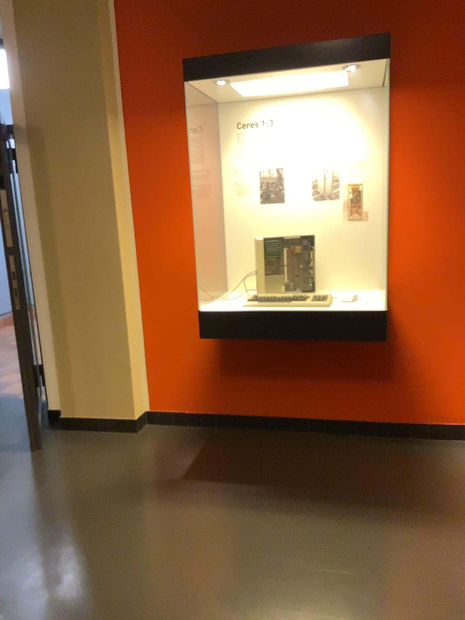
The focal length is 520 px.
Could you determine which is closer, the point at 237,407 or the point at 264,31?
the point at 264,31

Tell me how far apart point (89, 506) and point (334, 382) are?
154 centimetres

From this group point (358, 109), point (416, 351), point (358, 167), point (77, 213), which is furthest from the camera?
point (77, 213)

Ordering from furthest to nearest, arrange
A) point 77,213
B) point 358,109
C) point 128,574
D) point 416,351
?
point 77,213 > point 416,351 > point 358,109 > point 128,574

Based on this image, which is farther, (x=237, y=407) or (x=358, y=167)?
(x=237, y=407)

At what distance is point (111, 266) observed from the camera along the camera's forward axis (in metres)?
3.21

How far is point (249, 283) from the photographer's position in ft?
9.96

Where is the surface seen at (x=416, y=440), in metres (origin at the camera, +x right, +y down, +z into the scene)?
(1.07, 0.80, 2.99)

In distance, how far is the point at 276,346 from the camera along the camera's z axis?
3158mm

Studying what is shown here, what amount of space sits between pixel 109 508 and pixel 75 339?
48.9 inches

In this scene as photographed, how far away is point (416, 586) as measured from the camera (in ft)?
6.18

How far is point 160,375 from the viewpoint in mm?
3410

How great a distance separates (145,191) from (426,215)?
1664mm

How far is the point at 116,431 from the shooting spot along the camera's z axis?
133 inches

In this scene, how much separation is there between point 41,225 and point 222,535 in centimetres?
223

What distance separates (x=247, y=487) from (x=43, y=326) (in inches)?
70.9

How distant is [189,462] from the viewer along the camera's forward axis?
9.50 feet

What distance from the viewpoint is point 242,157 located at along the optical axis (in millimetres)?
2992

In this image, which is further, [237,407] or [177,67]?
[237,407]

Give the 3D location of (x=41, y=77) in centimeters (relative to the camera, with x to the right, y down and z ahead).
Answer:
(-113, -135, 308)

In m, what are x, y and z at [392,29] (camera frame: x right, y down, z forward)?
(0.84, -1.43, 2.70)

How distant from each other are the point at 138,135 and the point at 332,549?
8.15ft

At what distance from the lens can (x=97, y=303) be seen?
3.27 meters
